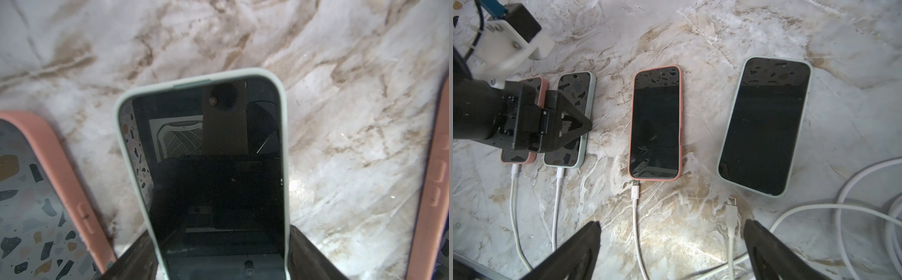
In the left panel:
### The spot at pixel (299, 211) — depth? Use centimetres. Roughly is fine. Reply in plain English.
The depth of the spot at pixel (299, 211) is 9 cm.

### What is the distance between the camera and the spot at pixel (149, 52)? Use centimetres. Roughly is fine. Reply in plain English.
From the viewpoint of this photo, the spot at pixel (149, 52) is 7 cm away.

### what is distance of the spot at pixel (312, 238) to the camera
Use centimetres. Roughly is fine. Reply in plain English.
The estimated depth of the spot at pixel (312, 238) from the camera is 10 cm.

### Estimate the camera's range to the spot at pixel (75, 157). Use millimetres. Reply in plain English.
The camera sees the spot at pixel (75, 157) at a depth of 80 mm.

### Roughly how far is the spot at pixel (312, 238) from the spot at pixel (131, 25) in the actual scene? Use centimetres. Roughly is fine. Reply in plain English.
The direct distance between the spot at pixel (312, 238) and the spot at pixel (131, 25) works out to 14 cm.

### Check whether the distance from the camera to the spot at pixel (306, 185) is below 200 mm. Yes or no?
yes

